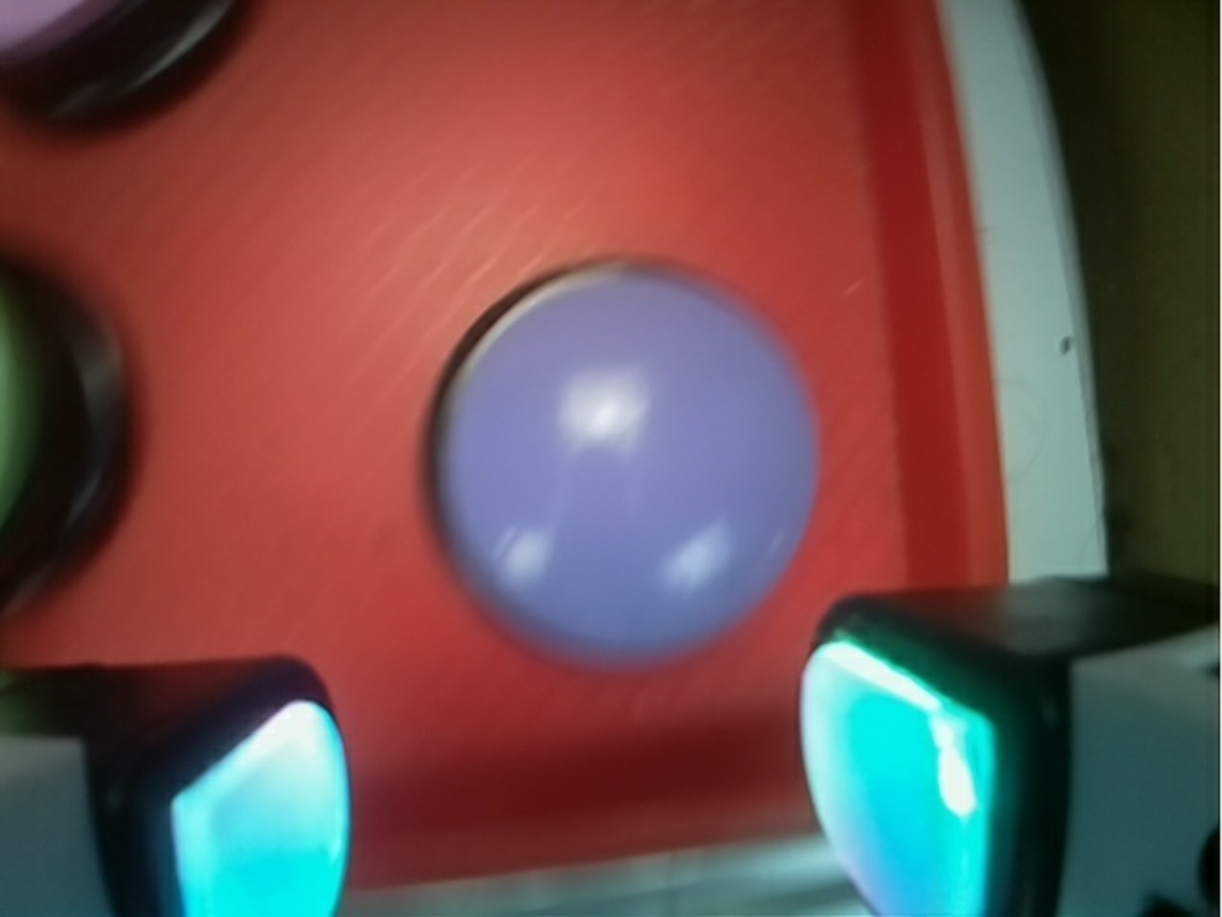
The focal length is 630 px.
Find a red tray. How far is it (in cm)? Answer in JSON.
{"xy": [294, 239], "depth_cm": 14.4}
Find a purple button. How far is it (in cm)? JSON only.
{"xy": [625, 457], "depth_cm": 11.5}
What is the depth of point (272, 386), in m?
0.145
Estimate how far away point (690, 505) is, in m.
0.117
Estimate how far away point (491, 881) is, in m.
0.147
